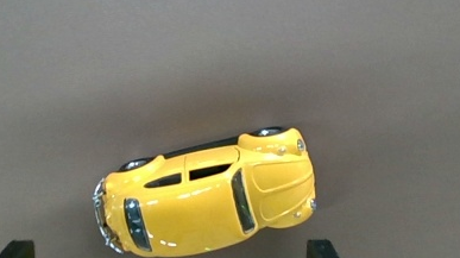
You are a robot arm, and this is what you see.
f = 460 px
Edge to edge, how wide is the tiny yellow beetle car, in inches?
Close to 1.9 inches.

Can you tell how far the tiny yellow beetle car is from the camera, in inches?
I'd estimate 8.1 inches.

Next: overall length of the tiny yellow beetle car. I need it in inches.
I'd guess 4.4 inches.

